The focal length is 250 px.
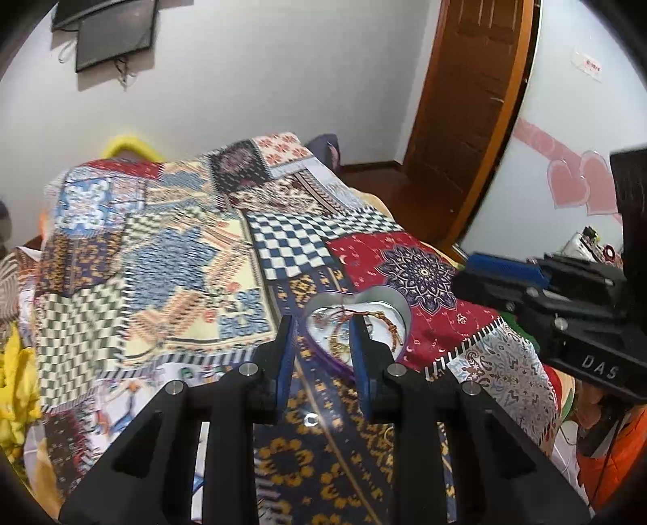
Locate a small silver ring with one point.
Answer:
(311, 419)

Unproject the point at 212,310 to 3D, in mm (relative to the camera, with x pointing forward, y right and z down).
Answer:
(230, -113, 51)

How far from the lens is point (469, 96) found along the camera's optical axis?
1181mm

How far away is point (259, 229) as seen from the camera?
322 millimetres

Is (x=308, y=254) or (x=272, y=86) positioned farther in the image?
(x=272, y=86)

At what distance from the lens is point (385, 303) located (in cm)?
23.4

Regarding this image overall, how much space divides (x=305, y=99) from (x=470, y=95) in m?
1.096

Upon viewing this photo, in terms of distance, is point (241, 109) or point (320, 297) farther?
point (241, 109)

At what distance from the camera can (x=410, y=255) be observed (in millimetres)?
317

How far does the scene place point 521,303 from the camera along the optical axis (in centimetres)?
9.1

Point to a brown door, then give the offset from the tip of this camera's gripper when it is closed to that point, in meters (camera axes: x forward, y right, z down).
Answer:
(469, 101), offset (1.071, 0.970, -1.105)

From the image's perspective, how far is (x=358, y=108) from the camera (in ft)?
4.935

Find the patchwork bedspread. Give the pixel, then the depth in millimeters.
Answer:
(170, 263), 254 millimeters

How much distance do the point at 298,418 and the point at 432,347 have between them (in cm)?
14.3

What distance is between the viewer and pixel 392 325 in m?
0.216

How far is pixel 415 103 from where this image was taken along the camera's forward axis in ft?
5.371

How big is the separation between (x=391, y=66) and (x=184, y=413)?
2014 mm

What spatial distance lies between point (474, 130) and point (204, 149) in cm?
166.0

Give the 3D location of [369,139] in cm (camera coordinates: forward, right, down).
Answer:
(176.5, 34.9, -94.5)

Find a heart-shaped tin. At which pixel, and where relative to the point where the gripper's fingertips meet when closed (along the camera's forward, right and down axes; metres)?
[398,313], offset (0.094, 0.070, 0.015)

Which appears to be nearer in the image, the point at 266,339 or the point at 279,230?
the point at 266,339
